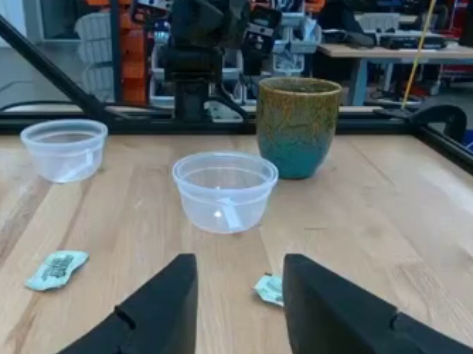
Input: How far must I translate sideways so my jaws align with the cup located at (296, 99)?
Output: Measured left/right from the fingertips, the cup located at (296, 99) sits 10.3 centimetres right.
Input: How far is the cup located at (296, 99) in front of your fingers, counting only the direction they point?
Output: The approach depth from the fingertips to the cup located at (296, 99) is about 42.0 centimetres.
